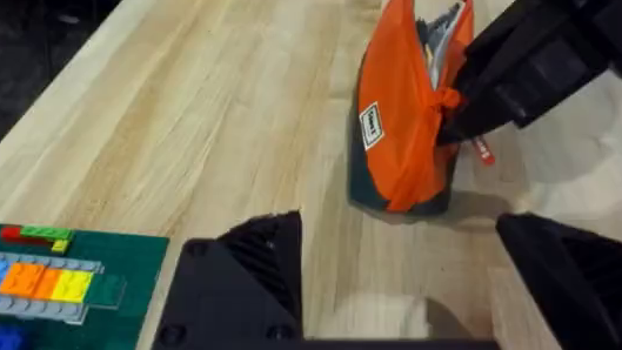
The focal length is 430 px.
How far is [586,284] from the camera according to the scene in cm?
13.1

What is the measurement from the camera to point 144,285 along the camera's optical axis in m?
0.28

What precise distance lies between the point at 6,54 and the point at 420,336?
2308 millimetres

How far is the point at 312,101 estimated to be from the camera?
423 millimetres

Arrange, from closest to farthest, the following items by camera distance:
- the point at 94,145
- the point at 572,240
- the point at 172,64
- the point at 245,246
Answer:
the point at 572,240, the point at 245,246, the point at 94,145, the point at 172,64

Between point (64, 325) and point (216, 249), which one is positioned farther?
point (64, 325)

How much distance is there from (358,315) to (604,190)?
0.25m

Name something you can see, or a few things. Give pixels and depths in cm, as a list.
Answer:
- bag [401,128]: 30.0 cm
- green brick board [107,338]: 26.0 cm

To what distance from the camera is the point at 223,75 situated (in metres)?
0.44

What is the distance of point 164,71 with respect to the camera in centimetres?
44.2

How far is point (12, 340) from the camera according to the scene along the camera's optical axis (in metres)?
0.23

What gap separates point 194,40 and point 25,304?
13.73 inches

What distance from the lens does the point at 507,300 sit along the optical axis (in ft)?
0.97

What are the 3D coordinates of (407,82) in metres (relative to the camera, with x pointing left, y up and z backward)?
(-0.067, 0.064, -0.300)

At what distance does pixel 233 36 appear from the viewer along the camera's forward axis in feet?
1.60

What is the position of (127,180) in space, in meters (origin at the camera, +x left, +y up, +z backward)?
(0.150, -0.004, -0.347)

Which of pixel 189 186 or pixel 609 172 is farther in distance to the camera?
pixel 609 172

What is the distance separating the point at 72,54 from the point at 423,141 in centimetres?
209.9
